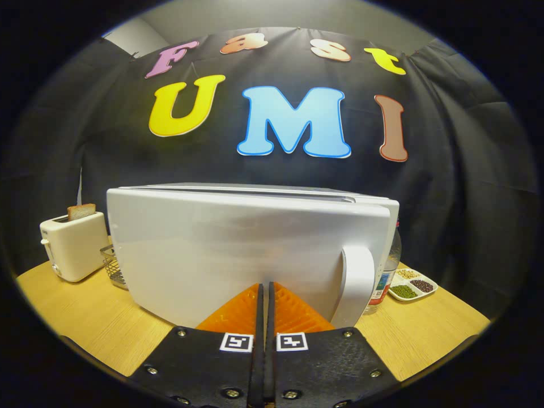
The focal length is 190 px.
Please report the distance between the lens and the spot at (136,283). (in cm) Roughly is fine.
Approx. 19 centimetres
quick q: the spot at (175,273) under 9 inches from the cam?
Yes
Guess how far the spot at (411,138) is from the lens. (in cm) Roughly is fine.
Approx. 52 centimetres
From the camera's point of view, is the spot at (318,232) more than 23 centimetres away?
No
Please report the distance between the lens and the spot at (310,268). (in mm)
Approx. 134 millimetres
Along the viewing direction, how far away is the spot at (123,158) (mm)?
Approx. 558 millimetres
